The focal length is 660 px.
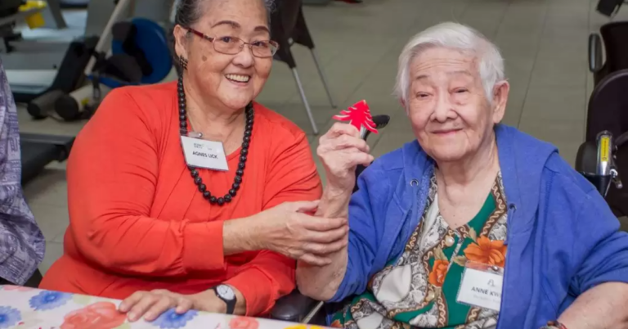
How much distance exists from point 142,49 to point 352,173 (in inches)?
140

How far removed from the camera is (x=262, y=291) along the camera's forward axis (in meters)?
1.59

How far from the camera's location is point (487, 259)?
1547 millimetres

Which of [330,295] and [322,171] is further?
[322,171]

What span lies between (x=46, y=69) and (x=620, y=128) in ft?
15.6

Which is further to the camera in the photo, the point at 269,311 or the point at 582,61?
the point at 582,61

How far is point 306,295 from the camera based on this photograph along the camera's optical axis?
5.25 ft

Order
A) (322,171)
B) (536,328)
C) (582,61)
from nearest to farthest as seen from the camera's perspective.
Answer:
(536,328) → (322,171) → (582,61)

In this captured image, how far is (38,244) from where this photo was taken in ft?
6.16

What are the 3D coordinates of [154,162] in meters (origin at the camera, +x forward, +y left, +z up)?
(1.68, 0.41, 0.01)

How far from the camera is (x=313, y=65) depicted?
20.0 ft

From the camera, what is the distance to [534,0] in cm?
885

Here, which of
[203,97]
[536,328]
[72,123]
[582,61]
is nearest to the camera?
[536,328]

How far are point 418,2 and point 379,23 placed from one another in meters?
1.43

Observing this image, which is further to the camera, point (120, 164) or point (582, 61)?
point (582, 61)

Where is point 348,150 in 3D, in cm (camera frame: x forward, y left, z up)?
(133, -7, 3)

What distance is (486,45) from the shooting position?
160cm

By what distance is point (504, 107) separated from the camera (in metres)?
1.67

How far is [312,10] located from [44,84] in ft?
13.7

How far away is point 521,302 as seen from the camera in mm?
1481

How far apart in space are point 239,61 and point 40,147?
2.49 m

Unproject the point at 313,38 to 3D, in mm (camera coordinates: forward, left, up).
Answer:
(7172, 4, 1366)

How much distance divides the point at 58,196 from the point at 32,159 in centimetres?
26
